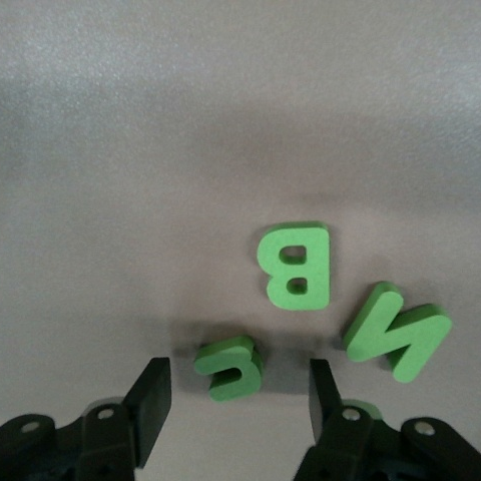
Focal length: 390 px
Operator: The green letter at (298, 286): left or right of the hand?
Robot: Right.
